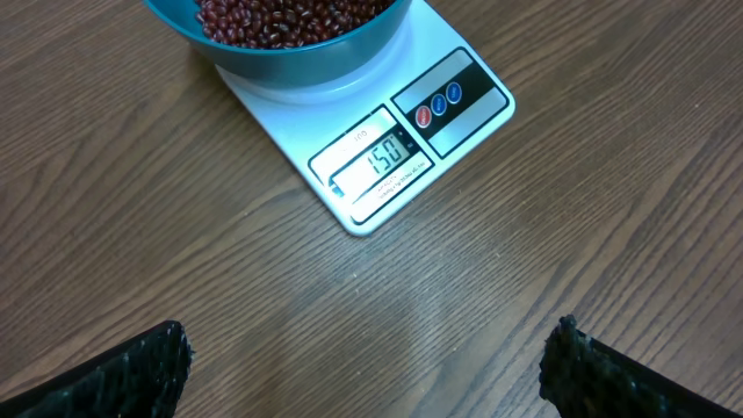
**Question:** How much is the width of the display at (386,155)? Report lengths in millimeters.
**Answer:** 21 millimeters

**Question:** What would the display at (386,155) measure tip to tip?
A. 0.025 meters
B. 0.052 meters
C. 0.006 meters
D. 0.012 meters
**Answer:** B

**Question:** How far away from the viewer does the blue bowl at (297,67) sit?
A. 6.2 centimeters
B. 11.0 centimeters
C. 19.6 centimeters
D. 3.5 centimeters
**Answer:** C

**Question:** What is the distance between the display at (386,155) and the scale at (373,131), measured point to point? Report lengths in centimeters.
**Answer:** 1.8 centimeters

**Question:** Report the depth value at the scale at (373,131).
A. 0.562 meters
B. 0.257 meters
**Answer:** B

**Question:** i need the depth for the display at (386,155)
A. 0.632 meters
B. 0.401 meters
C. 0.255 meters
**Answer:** C

